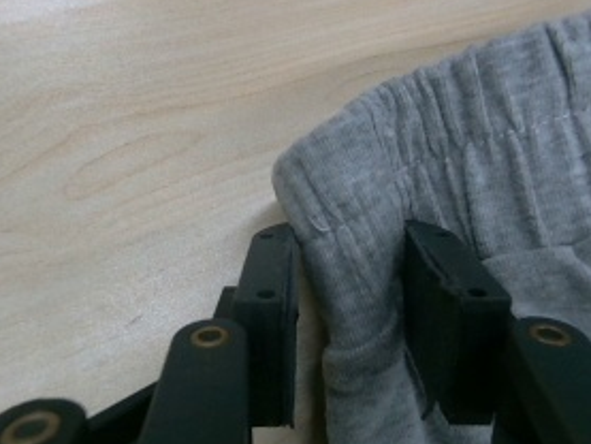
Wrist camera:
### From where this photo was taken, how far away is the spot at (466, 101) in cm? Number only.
11.7

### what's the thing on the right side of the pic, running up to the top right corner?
gathered grey fabric garment

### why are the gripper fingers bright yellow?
They're not yellow, the gripper fingers are black.

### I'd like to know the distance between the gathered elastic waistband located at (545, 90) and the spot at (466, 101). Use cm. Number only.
2.5

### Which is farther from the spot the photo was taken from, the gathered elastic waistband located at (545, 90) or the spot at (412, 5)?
spot at (412, 5)

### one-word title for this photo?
Grasping

